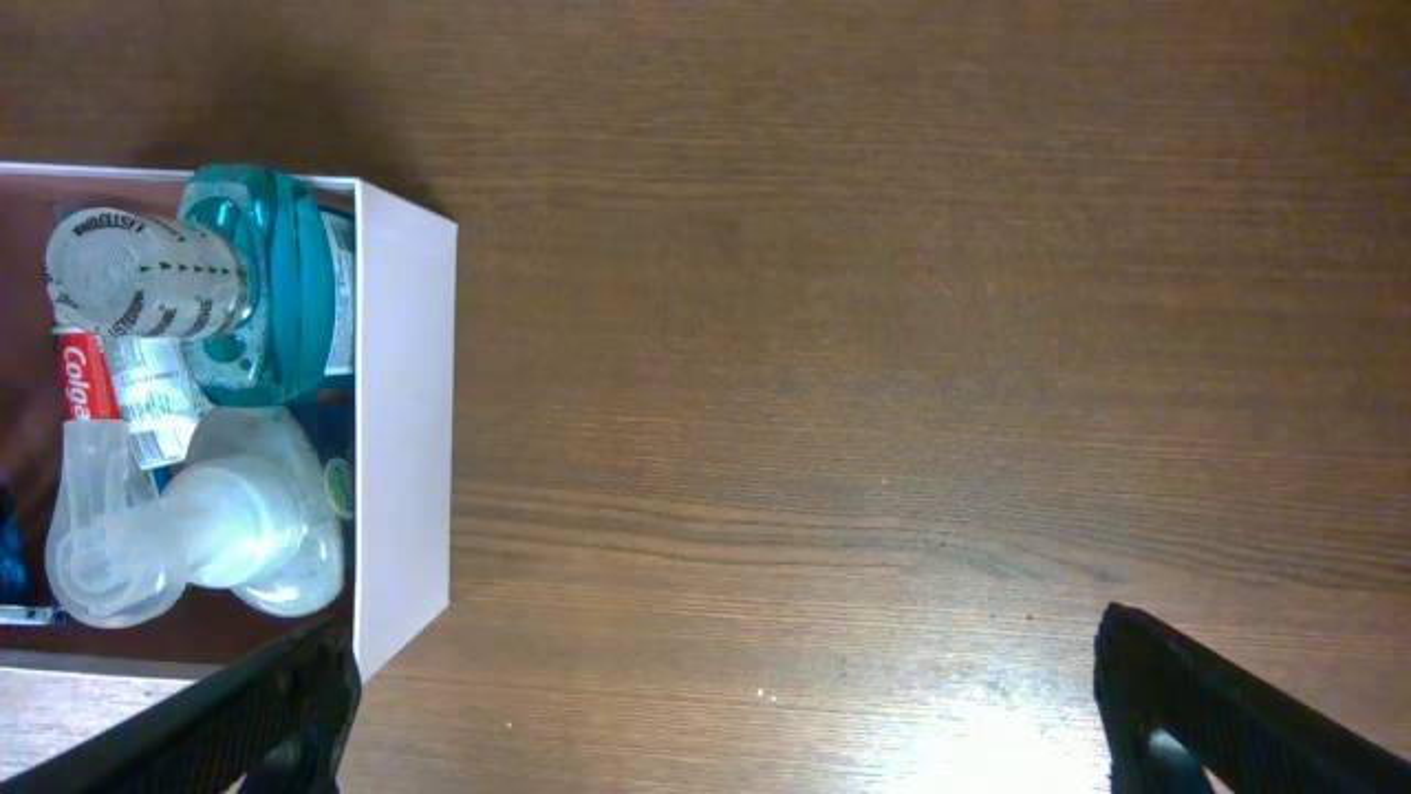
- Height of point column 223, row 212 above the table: 135 mm.
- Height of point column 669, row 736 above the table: 0 mm.
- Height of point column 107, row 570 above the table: 169 mm.
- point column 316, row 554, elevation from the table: 107 mm.
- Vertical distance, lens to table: 346 mm.
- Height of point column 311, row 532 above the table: 111 mm.
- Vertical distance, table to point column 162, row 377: 34 mm.
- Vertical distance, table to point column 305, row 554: 111 mm.
